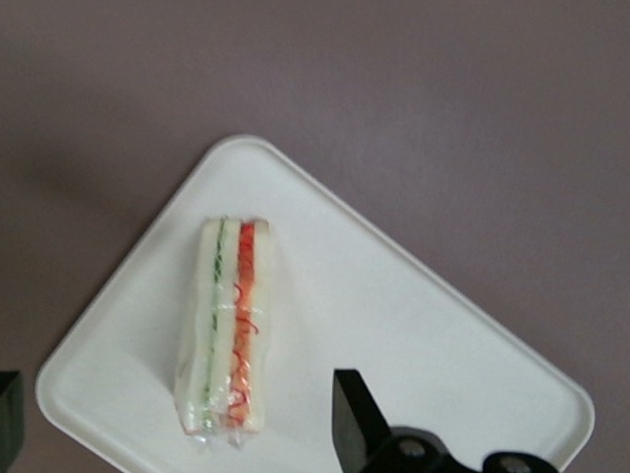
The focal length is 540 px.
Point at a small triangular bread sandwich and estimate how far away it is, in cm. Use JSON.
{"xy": [225, 323], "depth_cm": 34.5}
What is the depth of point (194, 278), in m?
0.385
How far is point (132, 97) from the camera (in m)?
0.394
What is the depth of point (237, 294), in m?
0.358
